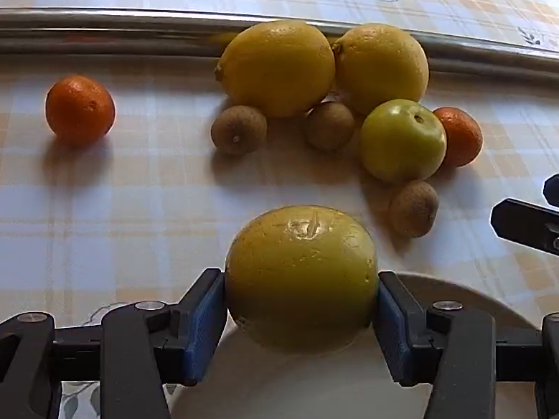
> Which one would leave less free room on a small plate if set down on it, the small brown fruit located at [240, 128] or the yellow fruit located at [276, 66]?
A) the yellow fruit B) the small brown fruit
A)
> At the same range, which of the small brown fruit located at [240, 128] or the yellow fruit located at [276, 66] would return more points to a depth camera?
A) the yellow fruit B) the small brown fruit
A)
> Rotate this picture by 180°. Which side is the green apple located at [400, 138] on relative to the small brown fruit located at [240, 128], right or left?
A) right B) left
B)
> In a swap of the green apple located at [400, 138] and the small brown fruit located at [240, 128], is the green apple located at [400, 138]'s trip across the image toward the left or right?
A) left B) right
A)
